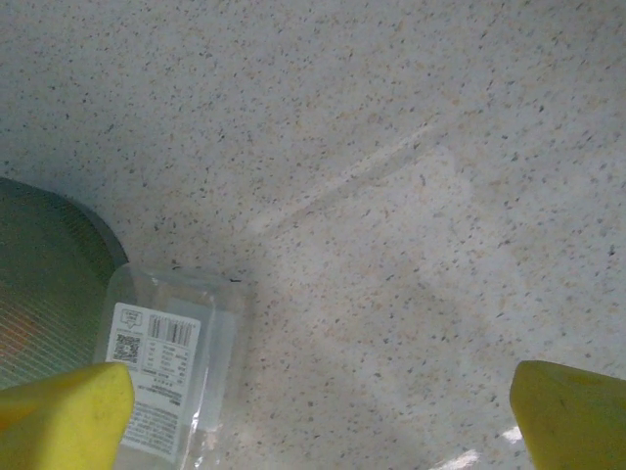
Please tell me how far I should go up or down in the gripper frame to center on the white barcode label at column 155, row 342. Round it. Move the gripper 9 centimeters down.
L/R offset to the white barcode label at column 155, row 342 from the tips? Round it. That's 10 centimeters left.
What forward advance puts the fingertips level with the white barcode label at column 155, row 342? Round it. About 11 centimeters, forward only.
